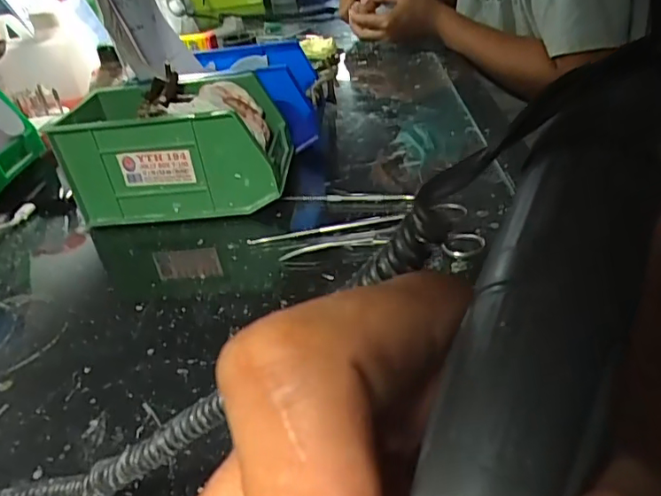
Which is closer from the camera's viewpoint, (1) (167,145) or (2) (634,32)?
(1) (167,145)

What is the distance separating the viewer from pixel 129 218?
44.5cm

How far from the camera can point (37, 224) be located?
46.9cm

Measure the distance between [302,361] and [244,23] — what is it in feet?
4.187

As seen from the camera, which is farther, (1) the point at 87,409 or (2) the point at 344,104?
(2) the point at 344,104

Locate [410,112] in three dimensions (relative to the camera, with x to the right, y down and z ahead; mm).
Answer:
(84, -142, 571)

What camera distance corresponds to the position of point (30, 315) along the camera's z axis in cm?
35.3

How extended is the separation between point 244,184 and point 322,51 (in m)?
0.487

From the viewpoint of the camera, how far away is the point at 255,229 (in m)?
0.437

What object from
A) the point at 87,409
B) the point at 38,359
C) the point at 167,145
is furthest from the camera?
the point at 167,145

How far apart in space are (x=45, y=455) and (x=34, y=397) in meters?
0.043

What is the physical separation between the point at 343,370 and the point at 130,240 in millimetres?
414

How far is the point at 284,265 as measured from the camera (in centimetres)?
37.6

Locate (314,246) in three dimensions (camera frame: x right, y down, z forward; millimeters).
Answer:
(-11, -1, 378)

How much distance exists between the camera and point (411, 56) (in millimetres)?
781

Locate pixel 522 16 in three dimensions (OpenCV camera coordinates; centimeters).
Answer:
(24.4, -29.5, 69.0)

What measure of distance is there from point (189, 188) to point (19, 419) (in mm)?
206

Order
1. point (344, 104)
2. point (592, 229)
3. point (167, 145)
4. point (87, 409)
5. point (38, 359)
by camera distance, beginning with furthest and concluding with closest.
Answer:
point (592, 229)
point (344, 104)
point (167, 145)
point (38, 359)
point (87, 409)

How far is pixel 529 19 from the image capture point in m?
0.673

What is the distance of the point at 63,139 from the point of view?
408 mm

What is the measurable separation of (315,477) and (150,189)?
0.397 m

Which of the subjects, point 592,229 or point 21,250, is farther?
point 592,229

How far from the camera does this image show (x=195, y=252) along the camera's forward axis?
45.5cm
